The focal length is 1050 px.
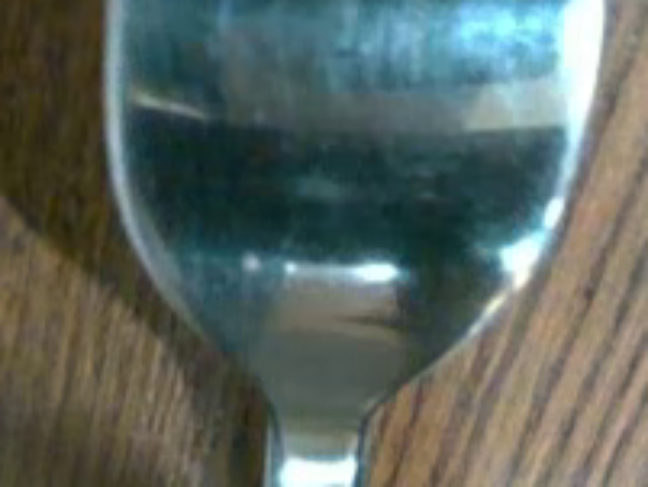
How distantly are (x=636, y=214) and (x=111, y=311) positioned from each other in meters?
0.041

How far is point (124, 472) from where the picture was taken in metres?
0.088

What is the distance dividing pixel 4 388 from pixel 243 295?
2.7cm

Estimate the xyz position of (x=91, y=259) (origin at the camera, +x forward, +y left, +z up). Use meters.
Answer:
(0.080, 0.018, -0.001)

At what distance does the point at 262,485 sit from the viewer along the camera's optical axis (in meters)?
0.088

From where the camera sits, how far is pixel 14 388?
85 mm

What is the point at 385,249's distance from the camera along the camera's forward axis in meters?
0.069

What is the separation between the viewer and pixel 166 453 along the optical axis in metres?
0.087

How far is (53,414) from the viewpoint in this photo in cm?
8.5

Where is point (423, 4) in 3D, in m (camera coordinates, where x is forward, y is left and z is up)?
(0.065, -0.006, 0.015)

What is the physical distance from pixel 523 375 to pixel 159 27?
40mm

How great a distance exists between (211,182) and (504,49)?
0.020 meters

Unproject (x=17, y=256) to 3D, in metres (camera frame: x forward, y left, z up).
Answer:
(0.080, 0.024, -0.001)

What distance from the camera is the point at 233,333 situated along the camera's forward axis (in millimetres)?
71

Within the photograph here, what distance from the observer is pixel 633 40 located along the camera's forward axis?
0.073 metres

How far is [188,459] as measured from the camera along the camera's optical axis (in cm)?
8.7

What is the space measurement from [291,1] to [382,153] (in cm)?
1.1
